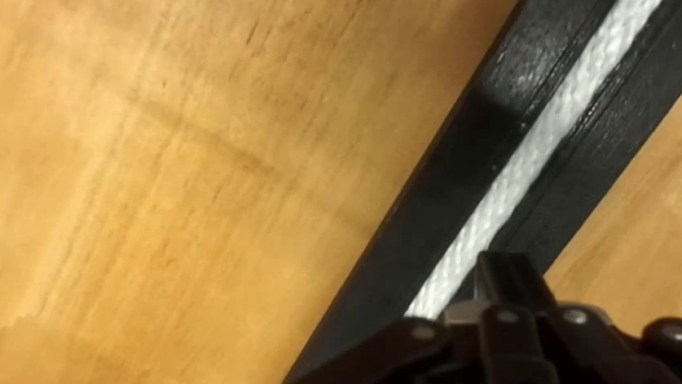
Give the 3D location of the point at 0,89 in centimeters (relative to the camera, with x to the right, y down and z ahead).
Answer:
(-15.6, -4.7, 29.8)

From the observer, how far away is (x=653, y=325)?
0.12 metres

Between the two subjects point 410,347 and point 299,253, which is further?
point 299,253

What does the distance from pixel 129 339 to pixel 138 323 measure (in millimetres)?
13

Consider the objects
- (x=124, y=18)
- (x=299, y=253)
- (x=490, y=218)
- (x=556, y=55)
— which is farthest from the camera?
(x=299, y=253)

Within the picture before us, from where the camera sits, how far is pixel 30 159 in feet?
1.01

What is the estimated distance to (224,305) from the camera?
324mm

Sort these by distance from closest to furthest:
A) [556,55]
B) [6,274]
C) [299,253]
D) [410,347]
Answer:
[410,347], [556,55], [299,253], [6,274]

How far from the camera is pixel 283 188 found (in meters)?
0.30

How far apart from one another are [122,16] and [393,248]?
0.16m

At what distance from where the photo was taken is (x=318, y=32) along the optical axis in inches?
10.72

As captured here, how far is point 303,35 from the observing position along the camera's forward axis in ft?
0.90

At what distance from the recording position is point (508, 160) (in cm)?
22.3

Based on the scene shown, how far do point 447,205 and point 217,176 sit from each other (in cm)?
12.3

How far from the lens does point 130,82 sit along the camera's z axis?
29.0cm

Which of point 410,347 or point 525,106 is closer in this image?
point 410,347

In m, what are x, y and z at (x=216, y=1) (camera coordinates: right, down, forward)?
(-0.053, -0.083, 0.273)

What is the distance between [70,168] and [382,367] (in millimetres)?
248

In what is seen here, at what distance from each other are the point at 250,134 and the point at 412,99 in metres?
0.08

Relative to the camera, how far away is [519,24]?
0.686 ft

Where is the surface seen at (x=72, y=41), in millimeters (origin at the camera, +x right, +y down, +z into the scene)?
(-119, -67, 287)

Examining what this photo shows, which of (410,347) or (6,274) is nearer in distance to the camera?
(410,347)

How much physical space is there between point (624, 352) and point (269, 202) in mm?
217
